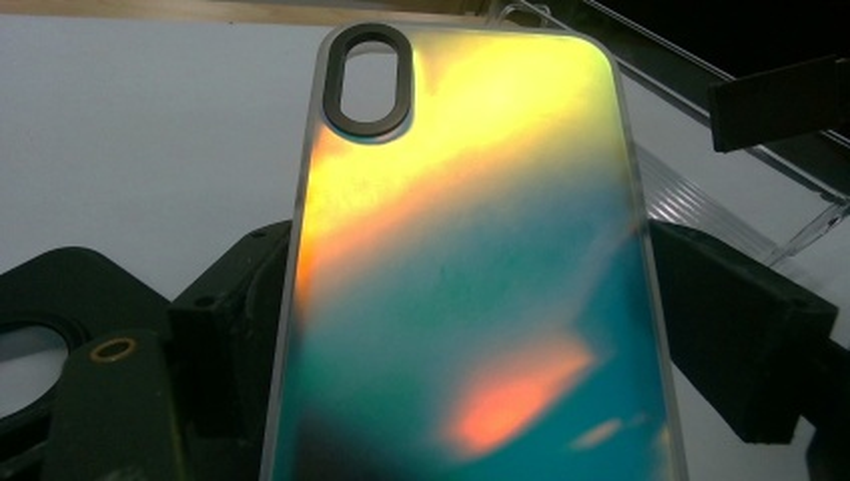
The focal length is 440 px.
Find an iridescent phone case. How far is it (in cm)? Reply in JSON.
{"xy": [474, 365], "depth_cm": 7.2}
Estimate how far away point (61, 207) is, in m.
0.17
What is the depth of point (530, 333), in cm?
7.4
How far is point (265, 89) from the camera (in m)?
0.27
